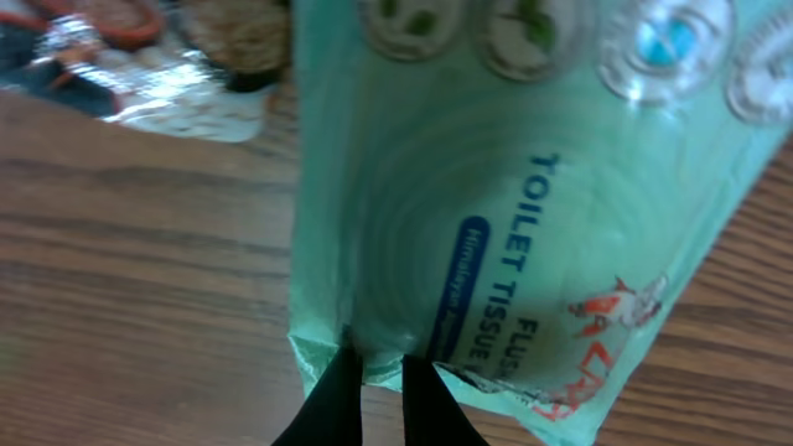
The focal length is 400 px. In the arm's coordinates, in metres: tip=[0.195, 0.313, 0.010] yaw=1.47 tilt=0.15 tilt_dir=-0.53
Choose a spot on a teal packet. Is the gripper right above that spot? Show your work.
Teal packet: pixel (543, 135)
Where the gripper would land: (397, 313)
Gap right in the image ~ 0.028 m
Gap up in the image ~ 0.054 m
Image right, in the arm's axes = (cos(yaw), sin(yaw)) = (cos(1.47), sin(1.47)) = (0.101, 0.995)
Image up, in the arm's axes = (-sin(yaw), cos(yaw)) = (-0.995, 0.101)
Move = gap right * image right + gap up * image up = 0.028 * (0.101, 0.995) + 0.054 * (-0.995, 0.101) = (-0.051, 0.033) m
Goal = tip + move = (0.195, 0.313) + (-0.051, 0.033) = (0.144, 0.346) m
Distance to move = sqrt((-0.051)**2 + 0.033**2) = 0.061 m
Lined up (within 0.02 m)? 0.061 >= 0.02, so no
